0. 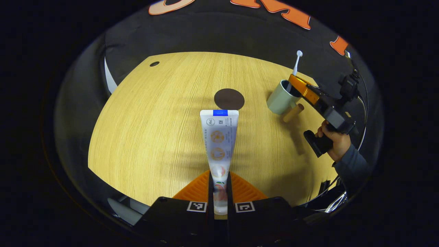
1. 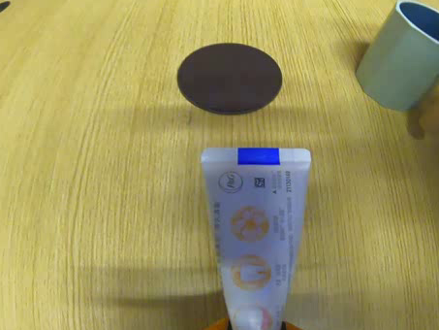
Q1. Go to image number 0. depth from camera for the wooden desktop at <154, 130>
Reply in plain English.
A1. I'd say 0.265m.

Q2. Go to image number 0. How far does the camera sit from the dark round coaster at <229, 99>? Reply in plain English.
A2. Depth: 0.327m.

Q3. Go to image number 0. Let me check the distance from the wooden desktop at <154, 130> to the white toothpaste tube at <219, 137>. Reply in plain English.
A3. The distance is about 0.241m.

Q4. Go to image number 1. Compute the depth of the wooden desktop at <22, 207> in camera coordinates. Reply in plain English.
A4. 0.211m.

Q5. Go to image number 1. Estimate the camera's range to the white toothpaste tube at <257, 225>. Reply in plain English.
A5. That's 0.100m.

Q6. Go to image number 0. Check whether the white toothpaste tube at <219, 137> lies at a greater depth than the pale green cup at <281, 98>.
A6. No

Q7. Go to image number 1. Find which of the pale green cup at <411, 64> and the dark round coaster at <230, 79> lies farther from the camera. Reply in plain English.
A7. The dark round coaster is more distant.

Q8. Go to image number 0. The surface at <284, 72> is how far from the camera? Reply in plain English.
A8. Somewhere near 0.445m.

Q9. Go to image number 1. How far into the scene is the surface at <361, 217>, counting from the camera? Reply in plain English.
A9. Roughly 0.207m from the viewpoint.

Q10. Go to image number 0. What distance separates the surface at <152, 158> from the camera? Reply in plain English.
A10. Its depth is about 0.229m.

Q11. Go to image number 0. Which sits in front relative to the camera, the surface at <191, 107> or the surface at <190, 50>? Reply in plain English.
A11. The surface at <191, 107> is nearer.

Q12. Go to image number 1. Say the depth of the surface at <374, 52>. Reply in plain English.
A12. I'd estimate 0.238m.

